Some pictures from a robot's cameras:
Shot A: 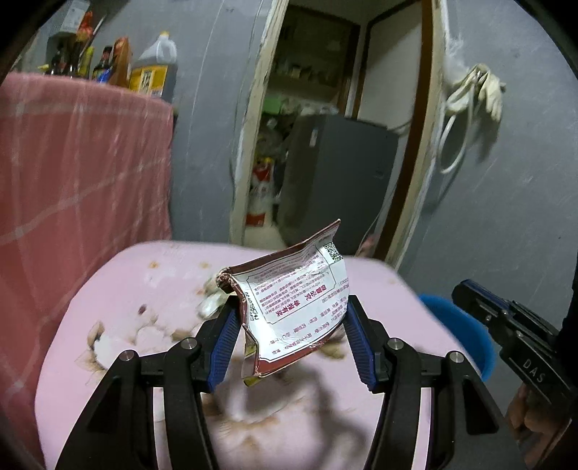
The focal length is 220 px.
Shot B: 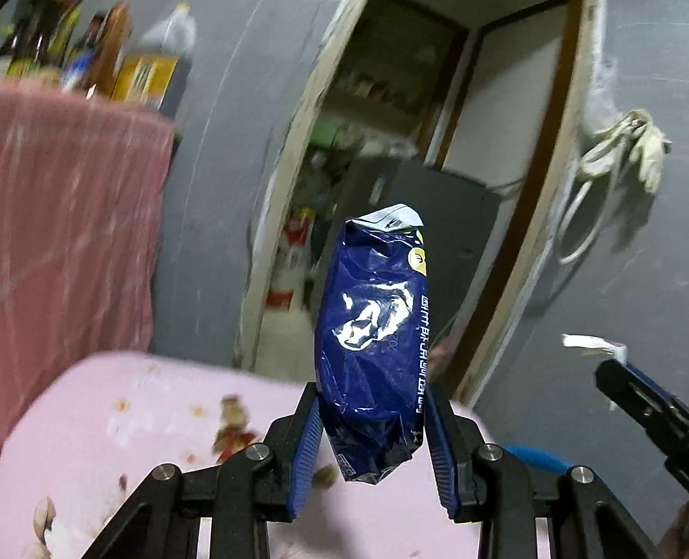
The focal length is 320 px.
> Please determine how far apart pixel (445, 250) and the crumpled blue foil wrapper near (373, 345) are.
approx 45 inches
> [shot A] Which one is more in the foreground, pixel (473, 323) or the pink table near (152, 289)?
That would be the pink table near (152, 289).
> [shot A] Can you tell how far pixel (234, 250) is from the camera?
Maybe 13 inches.
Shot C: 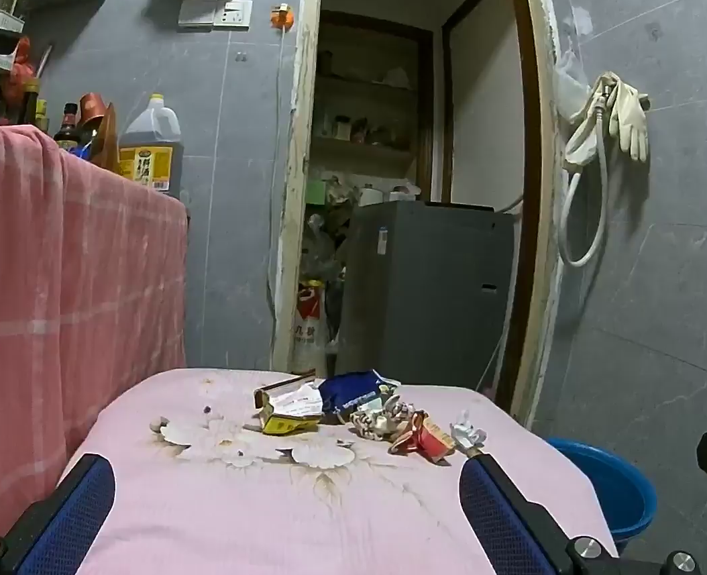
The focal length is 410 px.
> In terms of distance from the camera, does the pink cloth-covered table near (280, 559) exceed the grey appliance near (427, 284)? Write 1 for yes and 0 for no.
0
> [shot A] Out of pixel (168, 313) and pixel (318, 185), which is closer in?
It looks like pixel (168, 313) is nearer.
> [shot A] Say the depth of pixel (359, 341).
Roughly 3 inches.
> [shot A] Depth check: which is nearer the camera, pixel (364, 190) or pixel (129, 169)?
It's pixel (129, 169).
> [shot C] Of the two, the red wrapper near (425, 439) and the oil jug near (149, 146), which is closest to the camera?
The closer one is the red wrapper.
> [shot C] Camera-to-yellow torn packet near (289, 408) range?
Estimated at 15 inches.
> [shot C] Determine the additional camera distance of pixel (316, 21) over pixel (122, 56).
5 inches farther.
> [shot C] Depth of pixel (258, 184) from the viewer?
Estimated at 35 inches.
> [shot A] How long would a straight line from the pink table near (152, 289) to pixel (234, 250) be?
They're about 6 inches apart.
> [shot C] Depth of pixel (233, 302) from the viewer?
Roughly 35 inches.
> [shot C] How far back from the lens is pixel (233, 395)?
Approximately 17 inches.
